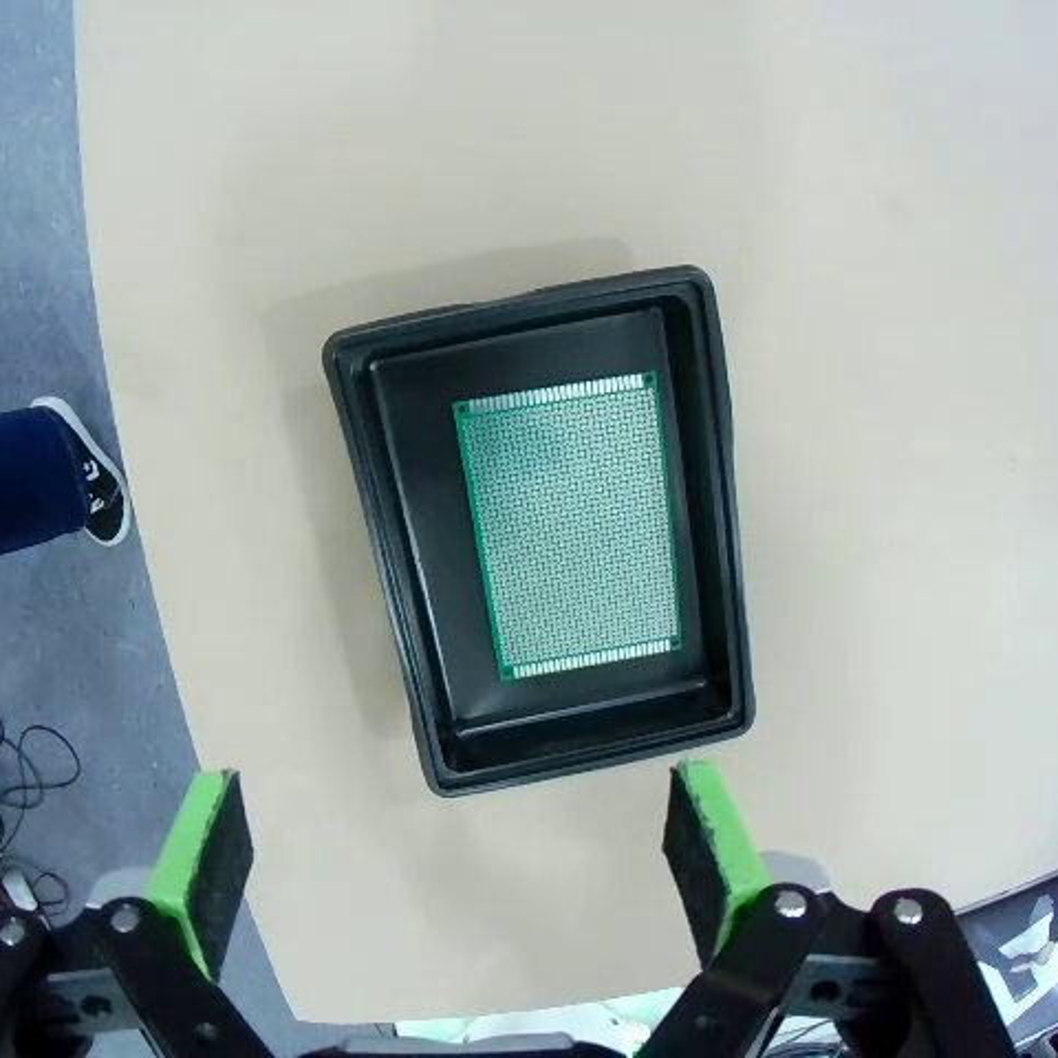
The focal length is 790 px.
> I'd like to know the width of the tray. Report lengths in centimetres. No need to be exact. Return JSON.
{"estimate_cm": 13}
